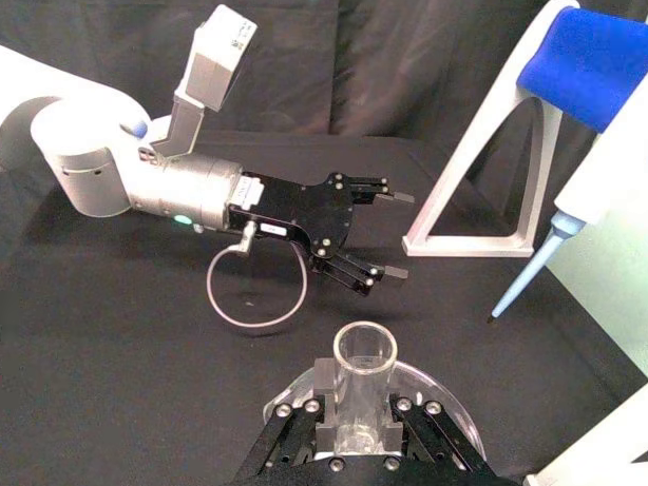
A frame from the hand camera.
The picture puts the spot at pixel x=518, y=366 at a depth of 0.384 meters.
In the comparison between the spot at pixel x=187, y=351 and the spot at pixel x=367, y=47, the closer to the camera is the spot at pixel x=187, y=351.
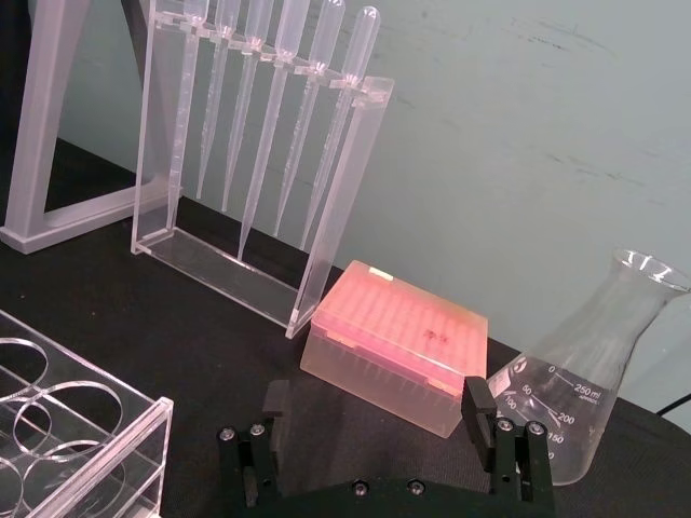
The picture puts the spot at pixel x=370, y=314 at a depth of 0.287 meters.
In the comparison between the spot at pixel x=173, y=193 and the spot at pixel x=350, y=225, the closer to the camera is the spot at pixel x=173, y=193.
